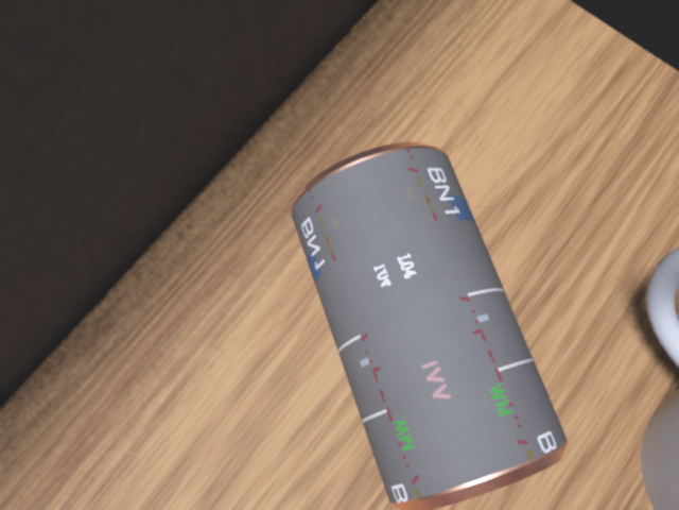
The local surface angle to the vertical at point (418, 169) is 68 degrees.
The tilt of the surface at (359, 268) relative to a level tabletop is 36 degrees.
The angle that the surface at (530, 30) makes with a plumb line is 90 degrees.
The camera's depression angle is 73 degrees.
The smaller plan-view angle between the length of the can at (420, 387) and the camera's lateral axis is 71 degrees.
